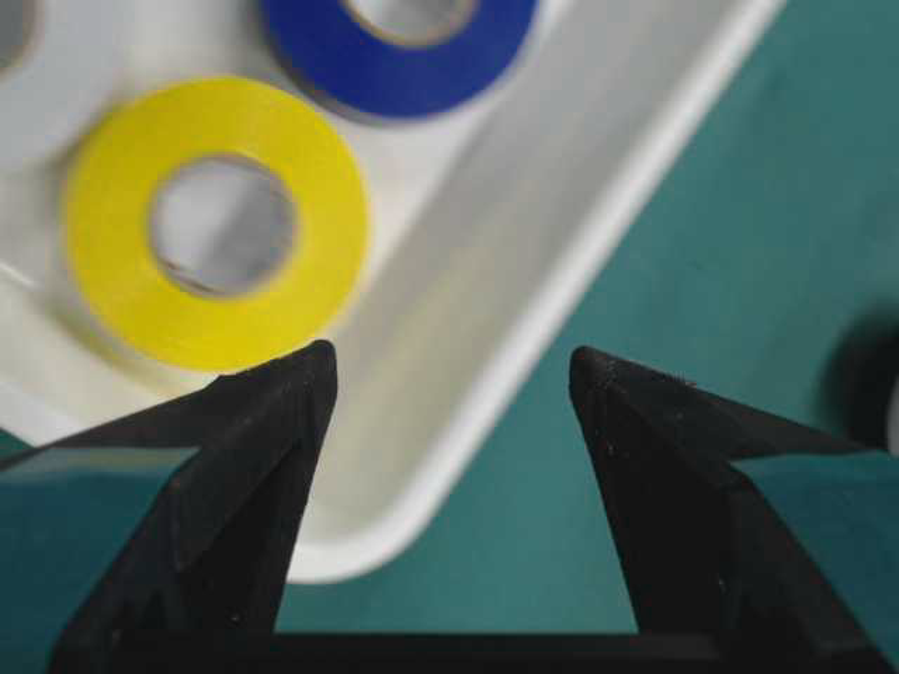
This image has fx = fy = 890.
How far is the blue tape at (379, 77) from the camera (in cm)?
23.3
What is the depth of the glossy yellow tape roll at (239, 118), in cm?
21.9
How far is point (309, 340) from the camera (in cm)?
23.9
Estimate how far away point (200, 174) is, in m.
0.23
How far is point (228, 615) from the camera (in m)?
0.12
